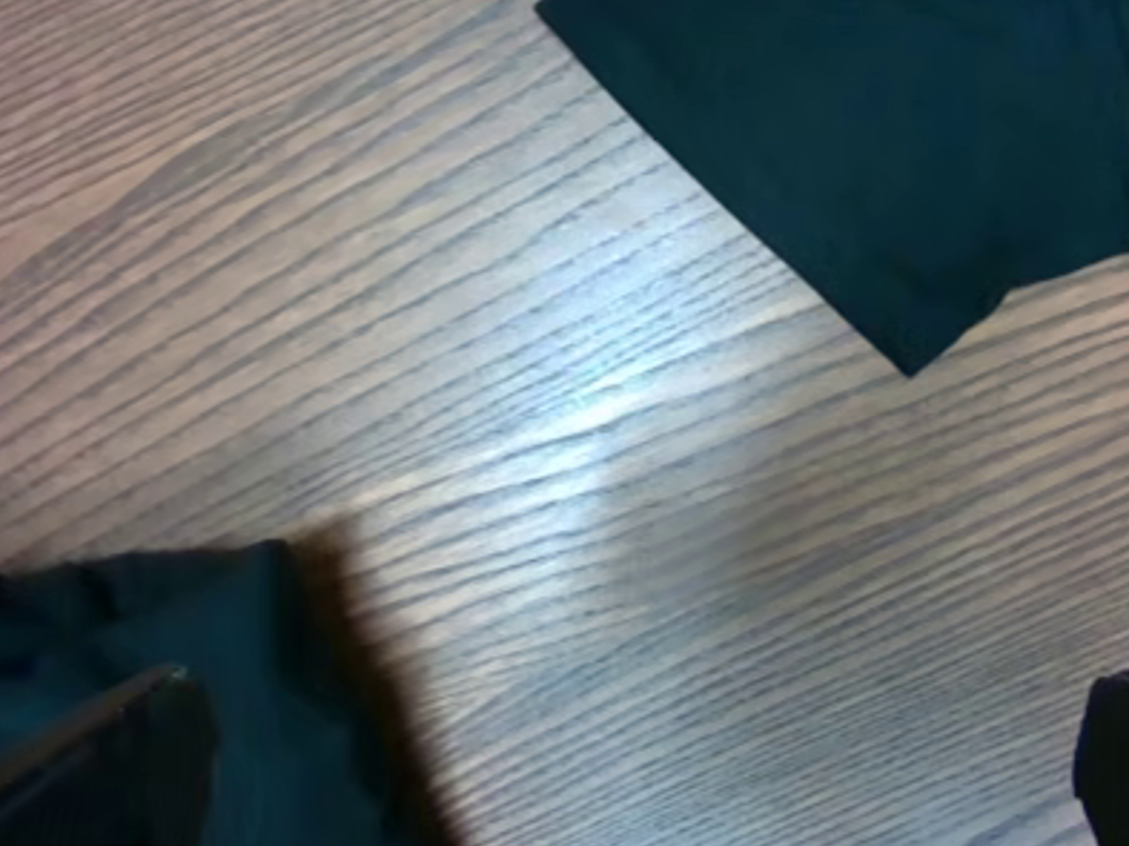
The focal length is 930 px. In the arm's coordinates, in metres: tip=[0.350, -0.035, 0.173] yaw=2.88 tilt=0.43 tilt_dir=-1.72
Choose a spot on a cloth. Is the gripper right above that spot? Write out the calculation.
Cloth: at (133, 612)
Where the gripper would land: (677, 495)
Gap right in the image ≈ -0.158 m
Gap up in the image ≈ -0.035 m
Image right, in the arm's axes = (cos(yaw), sin(yaw)) = (cos(2.88), sin(2.88)) = (-0.966, 0.259)
Image up, in the arm's axes = (-sin(yaw), cos(yaw)) = (-0.259, -0.966)
Move = gap right × image right + gap up × image up = -0.158 × (-0.966, 0.259) + (-0.035) × (-0.259, -0.966) = (0.162, -0.007) m
New position = tip + move = (0.350, -0.035) + (0.162, -0.007) = (0.512, -0.042) m
Distance to move = √(0.162² + (-0.007)²) = 0.162 m
Lined up (within 0.02 m)? 0.162 ≥ 0.02, so no
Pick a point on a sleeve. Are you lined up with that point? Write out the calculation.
Sleeve: at (841, 24)
Where the gripper would land: (677, 495)
Gap right in the image ≈ 0.047 m
Gap up in the image ≈ 0.139 m
Image right, in the arm's axes = (cos(yaw), sin(yaw)) = (cos(2.88), sin(2.88)) = (-0.966, 0.259)
Image up, in the arm's axes = (-sin(yaw), cos(yaw)) = (-0.259, -0.966)
Move = gap right × image right + gap up × image up = 0.047 × (-0.966, 0.259) + 0.139 × (-0.259, -0.966) = (-0.081, -0.122) m
New position = tip + move = (0.350, -0.035) + (-0.081, -0.122) = (0.269, -0.157) m
Distance to move = √((-0.081)² + (-0.122)²) = 0.146 m
Lined up (within 0.02 m)? 0.146 ≥ 0.02, so no
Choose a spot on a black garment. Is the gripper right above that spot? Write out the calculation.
Black garment: at (992, 70)
Where the gripper would land: (677, 495)
Gap right in the image ≈ 0.090 m
Gap up in the image ≈ 0.124 m
Image right, in the arm's axes = (cos(yaw), sin(yaw)) = (cos(2.88), sin(2.88)) = (-0.966, 0.259)
Image up, in the arm's axes = (-sin(yaw), cos(yaw)) = (-0.259, -0.966)
Move = gap right × image right + gap up × image up = 0.090 × (-0.966, 0.259) + 0.124 × (-0.259, -0.966) = (-0.119, -0.096) m
New position = tip + move = (0.350, -0.035) + (-0.119, -0.096) = (0.231, -0.131) m
Distance to move = √((-0.119)² + (-0.096)²) = 0.153 m
Lined up (within 0.02 m)? 0.153 ≥ 0.02, so no
